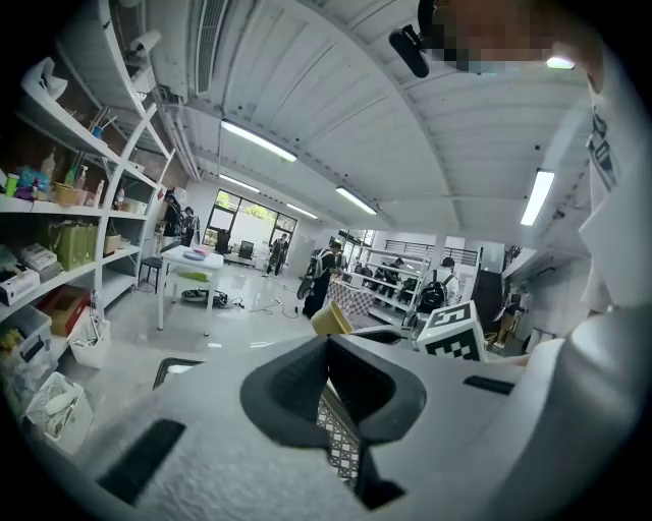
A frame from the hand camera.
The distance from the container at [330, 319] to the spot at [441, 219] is 430.2 centimetres.
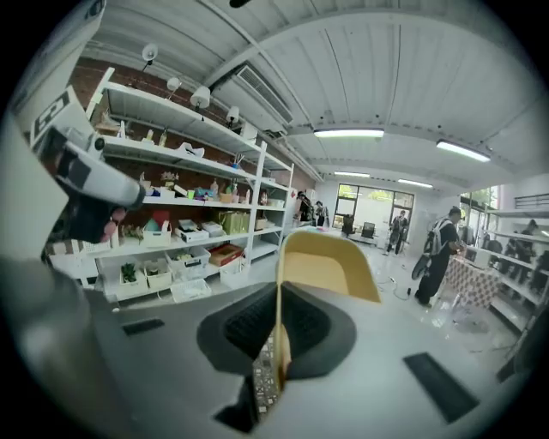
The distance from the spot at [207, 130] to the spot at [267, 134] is 174.9 centimetres.
